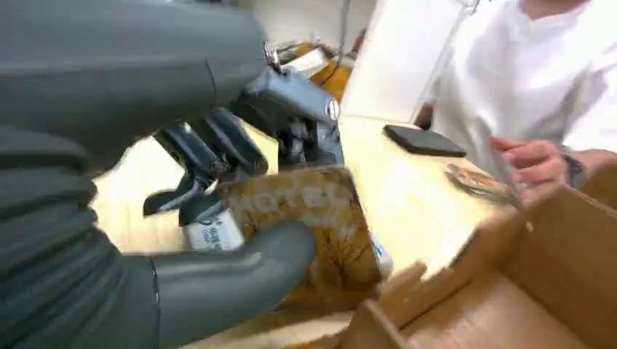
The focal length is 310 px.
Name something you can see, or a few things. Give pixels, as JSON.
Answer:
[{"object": "card", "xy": [336, 236]}]

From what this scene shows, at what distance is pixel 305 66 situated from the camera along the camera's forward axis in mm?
652
